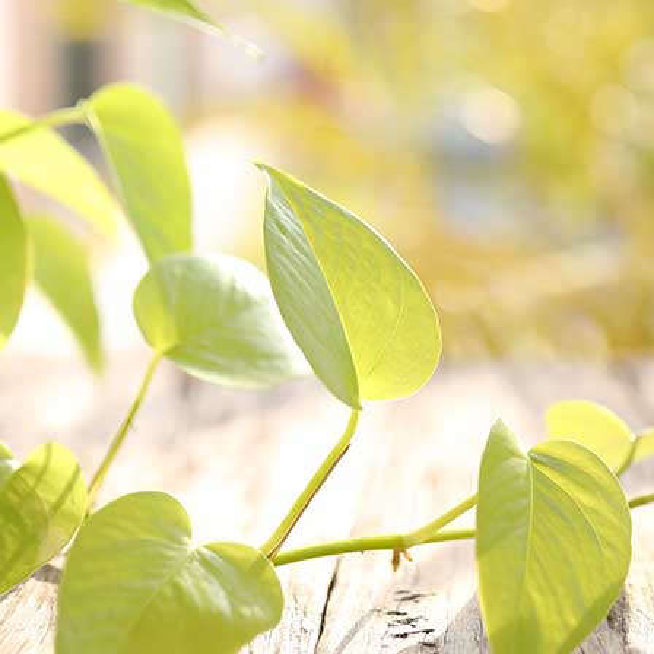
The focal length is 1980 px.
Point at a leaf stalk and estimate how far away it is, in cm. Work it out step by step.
Location: (120, 434)
Opposite edges: (85, 508), (161, 352)
Size in the image = √((161 - 85)² + (508 - 352)²) = 174 px
Physical size ≈ 5.3 cm
Distance from the camera = focal length × physical size / size in the image = 1980 × 5.3 / 174 = 60.3 cm
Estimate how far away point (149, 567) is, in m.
0.516
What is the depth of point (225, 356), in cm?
61.4
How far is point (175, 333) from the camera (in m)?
0.615
